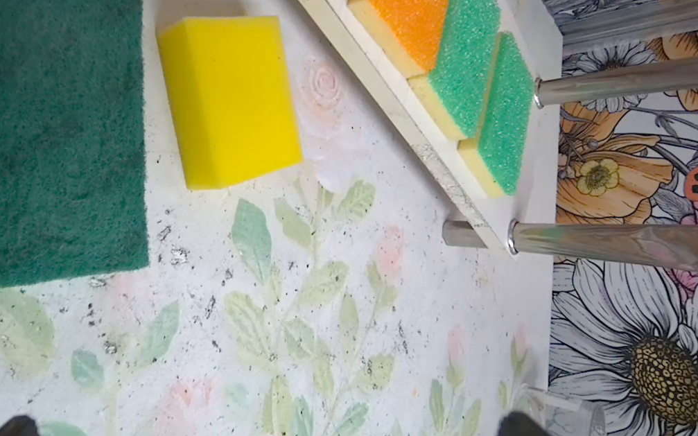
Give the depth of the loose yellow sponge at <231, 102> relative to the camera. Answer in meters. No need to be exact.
0.25 meters.
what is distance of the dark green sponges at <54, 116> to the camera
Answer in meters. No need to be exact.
0.16 meters.
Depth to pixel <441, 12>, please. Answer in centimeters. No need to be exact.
31 centimeters.
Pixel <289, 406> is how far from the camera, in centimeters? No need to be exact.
33 centimeters.
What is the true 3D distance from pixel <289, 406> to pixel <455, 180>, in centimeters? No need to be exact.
20 centimeters.
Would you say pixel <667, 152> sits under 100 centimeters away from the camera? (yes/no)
Yes.
